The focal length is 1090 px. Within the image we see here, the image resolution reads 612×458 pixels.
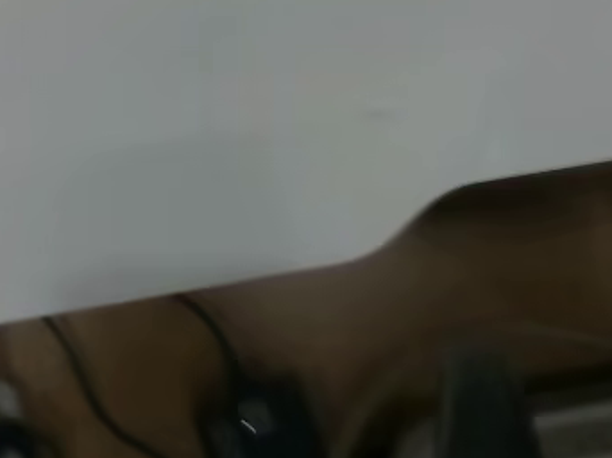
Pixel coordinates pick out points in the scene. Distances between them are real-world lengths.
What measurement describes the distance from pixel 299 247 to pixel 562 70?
138 mm

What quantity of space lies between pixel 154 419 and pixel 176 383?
0.083ft

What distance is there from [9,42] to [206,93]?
86mm

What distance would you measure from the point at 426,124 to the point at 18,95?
174mm

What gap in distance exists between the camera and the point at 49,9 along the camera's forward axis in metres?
0.464

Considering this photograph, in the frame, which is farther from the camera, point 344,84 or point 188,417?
point 188,417

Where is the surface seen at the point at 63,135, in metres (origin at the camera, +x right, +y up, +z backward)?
(-0.103, 0.040, -0.464)

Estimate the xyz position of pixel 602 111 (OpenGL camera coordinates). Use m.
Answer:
(0.129, 0.051, -0.476)

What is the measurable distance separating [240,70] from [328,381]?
291 mm

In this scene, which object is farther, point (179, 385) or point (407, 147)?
point (179, 385)

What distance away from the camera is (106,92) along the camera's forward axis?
1.526ft

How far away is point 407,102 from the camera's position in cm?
47.1

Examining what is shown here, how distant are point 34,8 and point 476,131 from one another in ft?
0.644

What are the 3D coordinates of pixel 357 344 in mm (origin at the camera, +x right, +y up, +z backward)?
(33, -74, -707)

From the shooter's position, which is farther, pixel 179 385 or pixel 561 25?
pixel 179 385

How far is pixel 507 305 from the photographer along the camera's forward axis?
0.740 m

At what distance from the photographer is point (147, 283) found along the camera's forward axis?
46.7cm

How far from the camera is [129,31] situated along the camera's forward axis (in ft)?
1.527

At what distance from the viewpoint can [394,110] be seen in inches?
18.55

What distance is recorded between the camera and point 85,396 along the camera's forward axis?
27.29 inches

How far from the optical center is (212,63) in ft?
1.532
